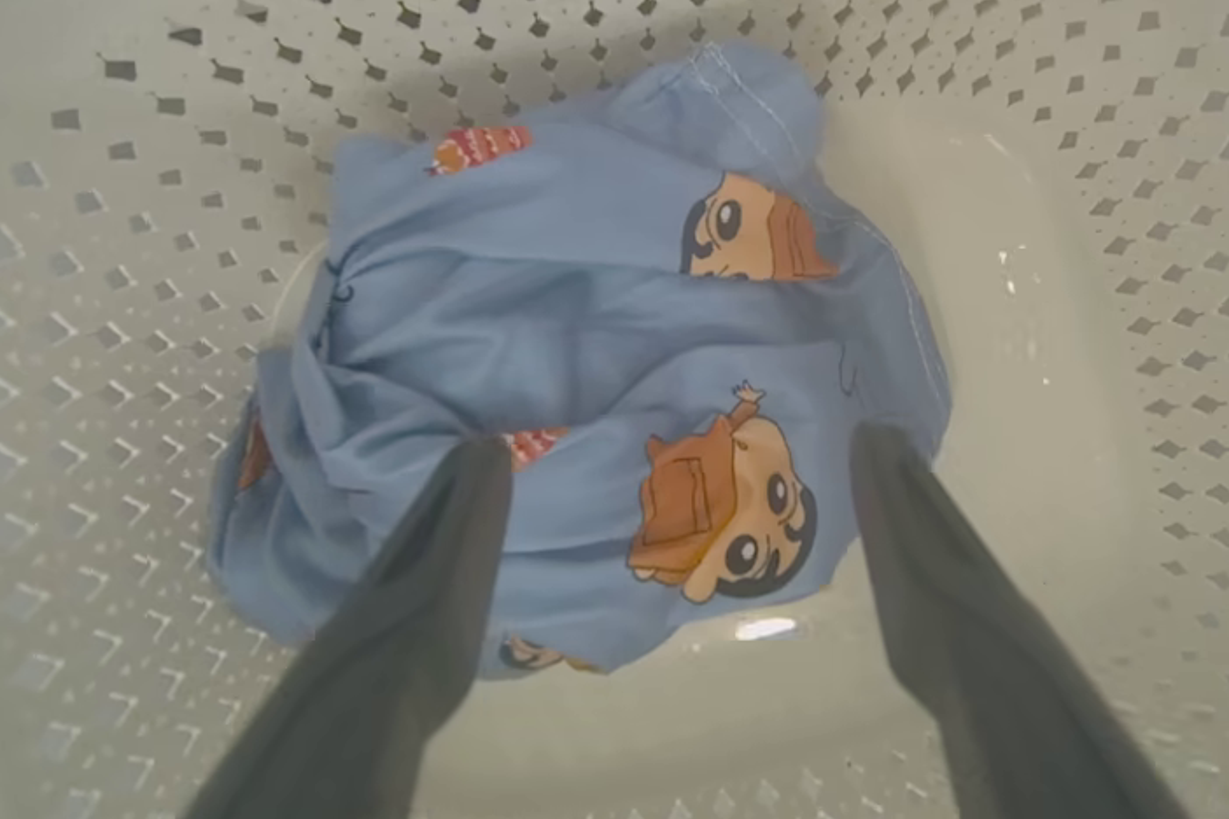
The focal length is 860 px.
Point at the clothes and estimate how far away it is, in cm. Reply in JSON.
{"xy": [569, 303], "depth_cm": 17.7}
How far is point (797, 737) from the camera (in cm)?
24.2
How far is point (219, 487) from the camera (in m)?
0.19
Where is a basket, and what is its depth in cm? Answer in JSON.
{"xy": [1161, 128], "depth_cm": 21.2}
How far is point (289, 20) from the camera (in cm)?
16.0
